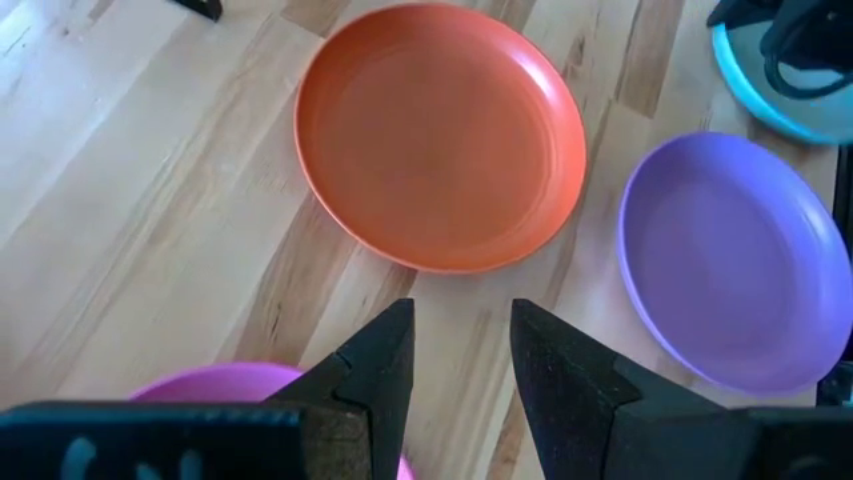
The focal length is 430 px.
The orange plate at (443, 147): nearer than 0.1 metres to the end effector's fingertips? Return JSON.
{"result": false}
